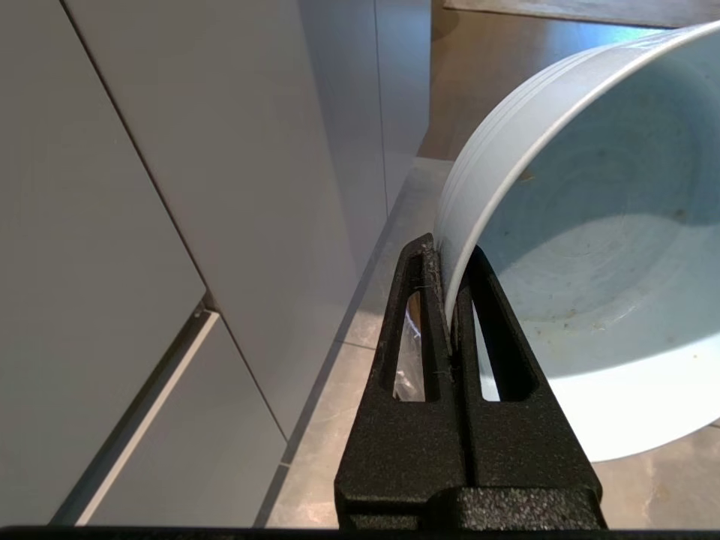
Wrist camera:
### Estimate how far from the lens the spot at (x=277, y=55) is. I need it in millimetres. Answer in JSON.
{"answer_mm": 464}

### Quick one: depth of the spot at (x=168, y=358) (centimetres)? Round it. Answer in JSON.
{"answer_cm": 41}

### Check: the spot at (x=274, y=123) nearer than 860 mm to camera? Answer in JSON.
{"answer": true}

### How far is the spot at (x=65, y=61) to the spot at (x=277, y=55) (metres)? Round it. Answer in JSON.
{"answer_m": 0.23}

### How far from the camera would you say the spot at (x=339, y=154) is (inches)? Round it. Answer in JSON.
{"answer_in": 26}

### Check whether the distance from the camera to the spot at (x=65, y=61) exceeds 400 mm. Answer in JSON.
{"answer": false}

